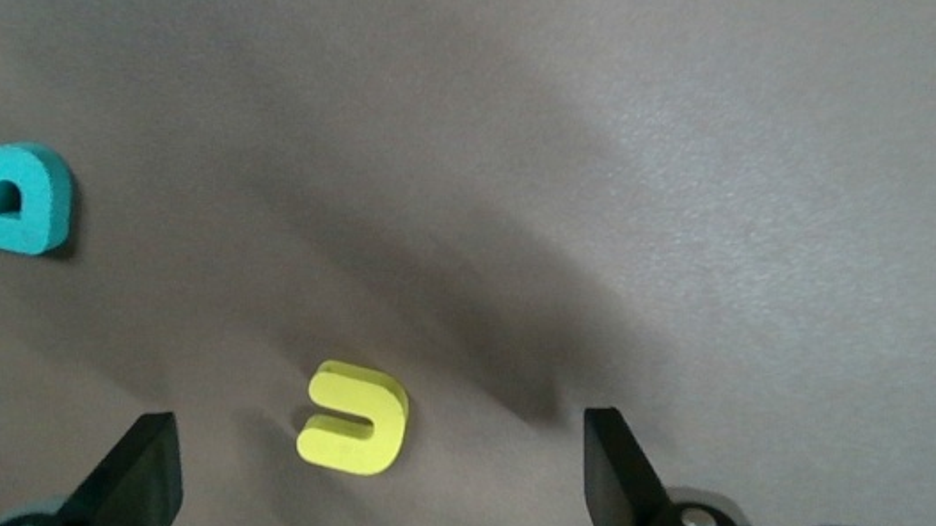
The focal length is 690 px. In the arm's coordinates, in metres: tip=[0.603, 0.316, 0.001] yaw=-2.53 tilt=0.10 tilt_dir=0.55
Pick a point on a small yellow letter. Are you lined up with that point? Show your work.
Small yellow letter: at (352, 416)
Spot straight below the gripper: (383, 420)
Error right in the picture ≈ -0.008 m
Error up in the picture ≈ -0.001 m
Picture right, in the arm's axes = (cos(yaw), sin(yaw)) = (cos(-2.53), sin(-2.53)) = (-0.819, -0.574)
Picture up, in the arm's axes = (-sin(yaw), cos(yaw)) = (0.574, -0.819)
Move = error right × picture right + error up × picture up = -0.008 × (-0.819, -0.574) + (-0.001) × (0.574, -0.819) = (0.006, 0.005) m
Goal = tip + move = (0.603, 0.316) + (0.006, 0.005) = (0.609, 0.321) m
Distance to move = √(0.006² + 0.005²) = 0.008 m
Lined up (within 0.02 m)? 0.008 < 0.02, so yes
